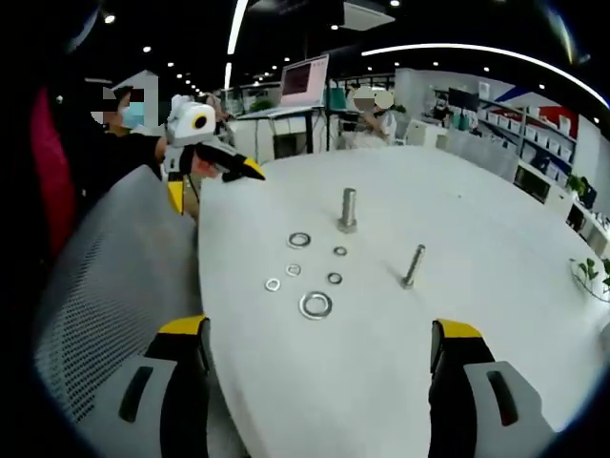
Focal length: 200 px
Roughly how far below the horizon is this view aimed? 39°
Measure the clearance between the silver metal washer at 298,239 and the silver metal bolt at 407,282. 141 millimeters
